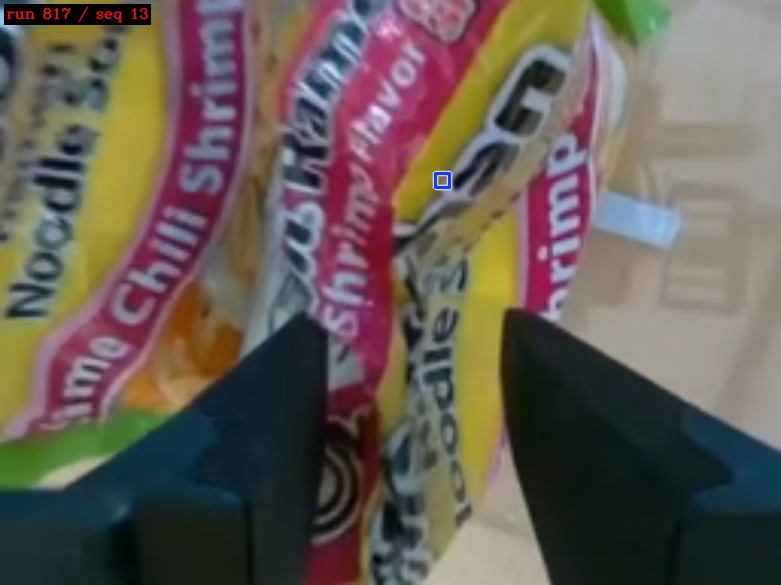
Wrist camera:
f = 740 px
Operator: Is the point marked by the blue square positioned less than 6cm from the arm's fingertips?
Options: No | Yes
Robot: Yes
